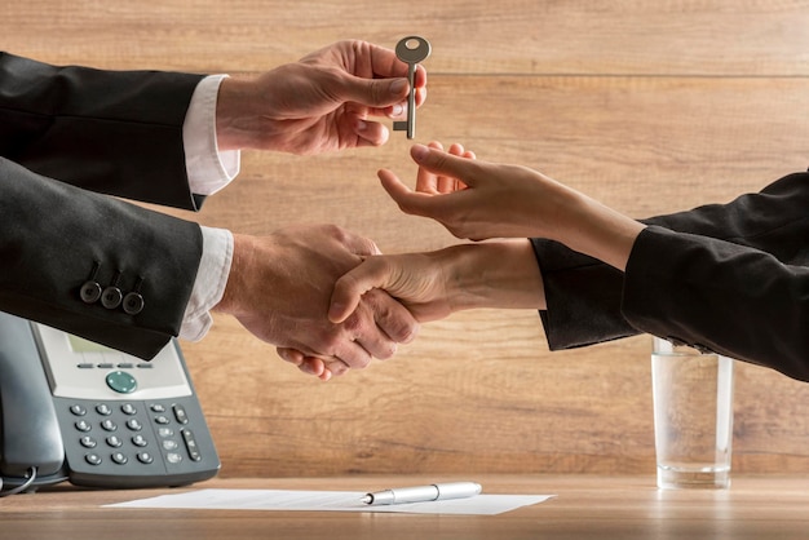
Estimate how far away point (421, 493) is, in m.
1.556
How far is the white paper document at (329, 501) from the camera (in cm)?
155.3
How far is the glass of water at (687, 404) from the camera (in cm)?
178.8
